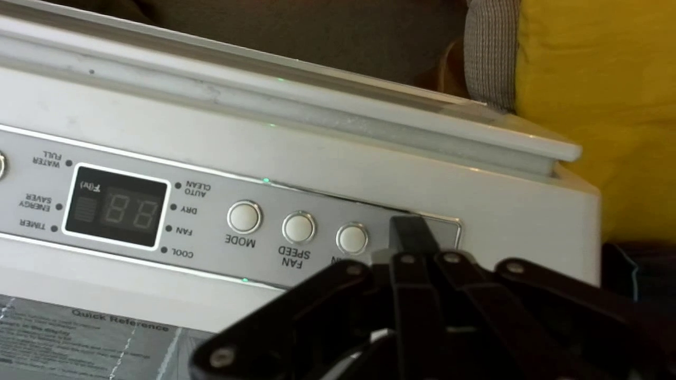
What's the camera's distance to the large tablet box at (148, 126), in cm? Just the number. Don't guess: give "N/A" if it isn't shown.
N/A
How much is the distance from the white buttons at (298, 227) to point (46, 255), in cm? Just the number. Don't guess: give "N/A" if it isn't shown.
11.5
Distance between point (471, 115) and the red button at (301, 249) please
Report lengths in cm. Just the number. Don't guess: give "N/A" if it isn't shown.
N/A
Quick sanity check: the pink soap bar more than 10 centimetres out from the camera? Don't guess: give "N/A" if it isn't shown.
N/A
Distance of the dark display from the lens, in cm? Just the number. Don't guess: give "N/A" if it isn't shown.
17.9
